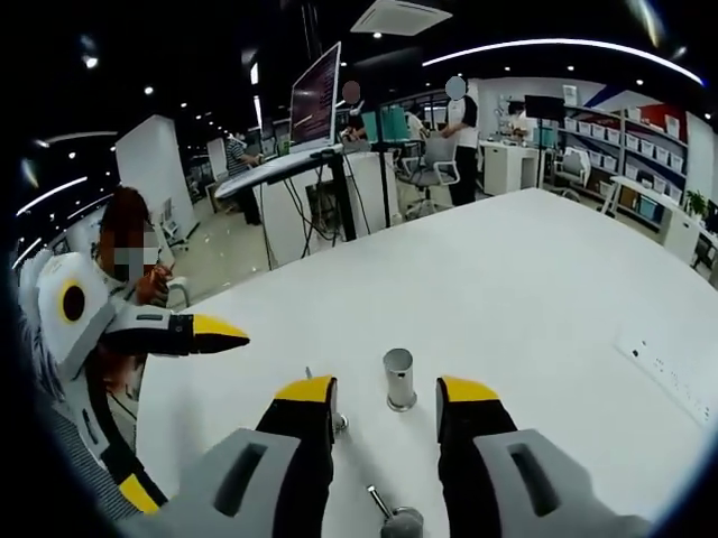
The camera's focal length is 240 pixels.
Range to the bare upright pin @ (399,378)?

I'd say 143 millimeters.

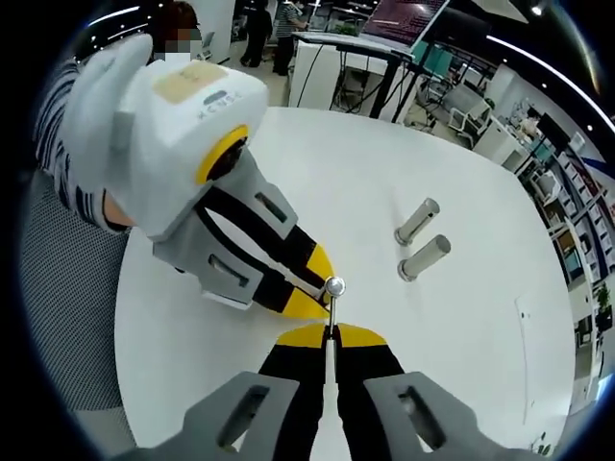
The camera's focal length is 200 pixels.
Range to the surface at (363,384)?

I'd say 52 millimeters.

